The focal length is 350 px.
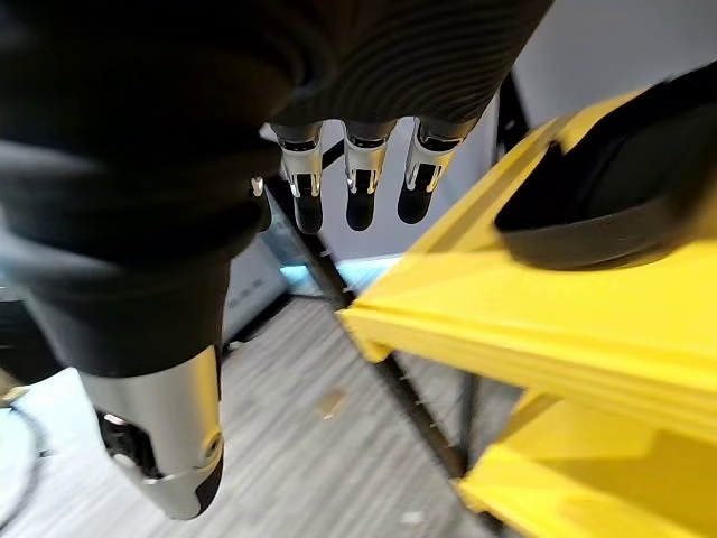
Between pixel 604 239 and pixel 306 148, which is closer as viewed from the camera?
pixel 306 148

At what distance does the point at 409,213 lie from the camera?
17.7cm

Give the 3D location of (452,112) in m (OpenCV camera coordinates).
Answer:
(0.029, -0.046, 0.093)

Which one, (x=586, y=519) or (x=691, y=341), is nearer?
(x=691, y=341)

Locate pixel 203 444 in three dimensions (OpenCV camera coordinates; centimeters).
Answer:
(-2.8, 3.3, 7.3)

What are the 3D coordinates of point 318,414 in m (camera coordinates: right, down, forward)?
(-0.073, 0.415, 1.151)

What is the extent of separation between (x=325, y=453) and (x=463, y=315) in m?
0.861

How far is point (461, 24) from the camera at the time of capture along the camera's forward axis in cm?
6.6

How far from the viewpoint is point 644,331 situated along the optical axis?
0.675 ft

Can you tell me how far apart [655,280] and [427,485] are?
738mm

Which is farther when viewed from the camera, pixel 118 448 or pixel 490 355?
pixel 490 355

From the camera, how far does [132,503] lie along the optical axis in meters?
1.126

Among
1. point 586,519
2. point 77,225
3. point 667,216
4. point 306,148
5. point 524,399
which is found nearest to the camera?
point 77,225

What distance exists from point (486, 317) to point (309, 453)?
0.919 metres

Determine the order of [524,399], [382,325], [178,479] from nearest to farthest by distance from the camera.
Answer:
[178,479]
[382,325]
[524,399]

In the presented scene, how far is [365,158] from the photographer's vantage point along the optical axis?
0.153 meters

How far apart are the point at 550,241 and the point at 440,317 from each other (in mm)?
106

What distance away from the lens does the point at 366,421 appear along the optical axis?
40.81 inches

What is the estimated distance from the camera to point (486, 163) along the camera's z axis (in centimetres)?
57.0

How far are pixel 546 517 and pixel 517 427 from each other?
0.457 ft

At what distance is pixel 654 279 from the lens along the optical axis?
22.8cm

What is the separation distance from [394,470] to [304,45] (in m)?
0.963

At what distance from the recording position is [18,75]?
38mm
